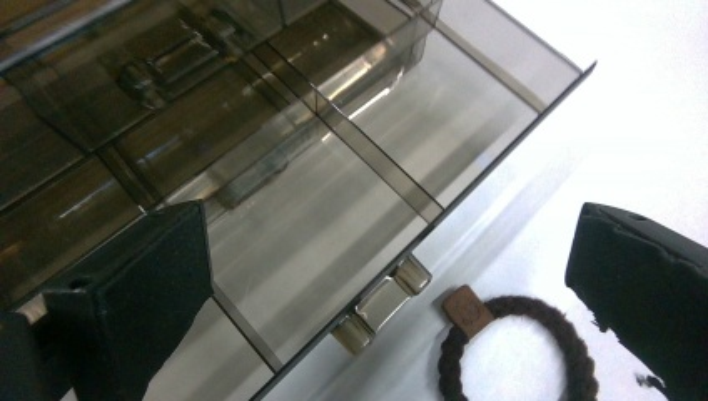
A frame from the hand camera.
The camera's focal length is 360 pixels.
between the surface at (638, 35) and the surface at (52, 127) which is further from camera
surface at (638, 35)
Which lies at the greater depth: the surface at (129, 279) or the surface at (535, 64)?
surface at (535, 64)
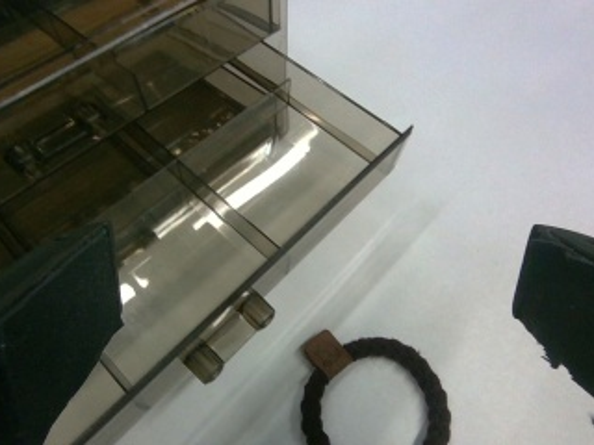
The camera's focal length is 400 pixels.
between the surface at (333, 286) and the surface at (535, 97) which is further from camera
surface at (535, 97)
Which lies at the greater depth: the surface at (398, 301) or the surface at (576, 89)?
surface at (576, 89)
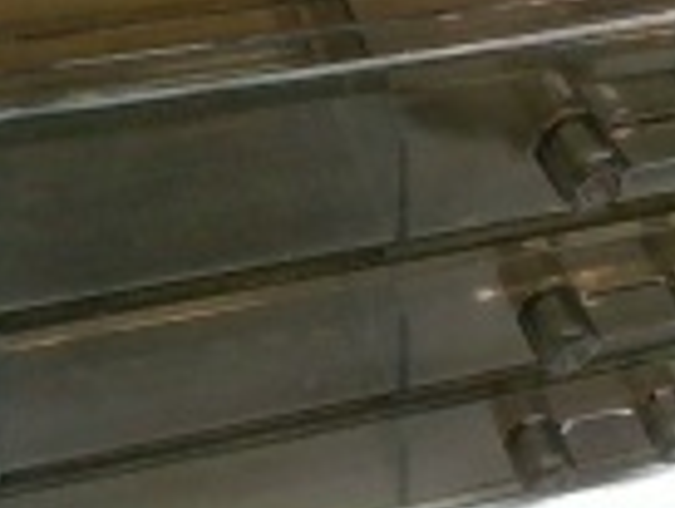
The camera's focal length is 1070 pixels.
between the surface at (2, 357) and the surface at (224, 61) which is further from camera
surface at (2, 357)
